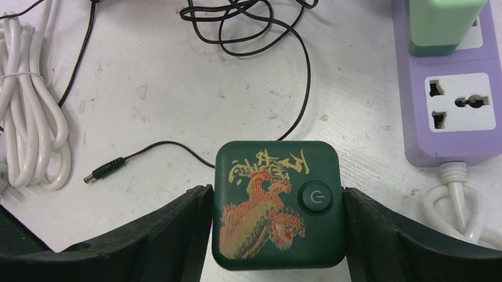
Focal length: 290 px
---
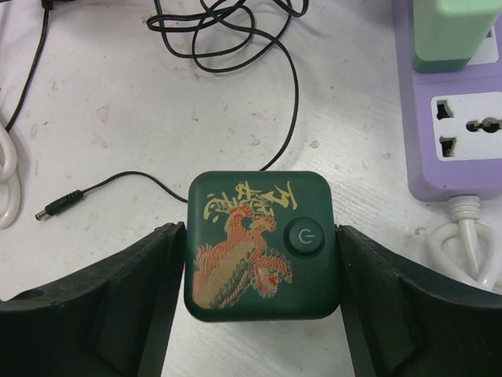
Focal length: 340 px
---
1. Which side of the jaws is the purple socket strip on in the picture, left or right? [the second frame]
right
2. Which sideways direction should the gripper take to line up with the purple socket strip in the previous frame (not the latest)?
right
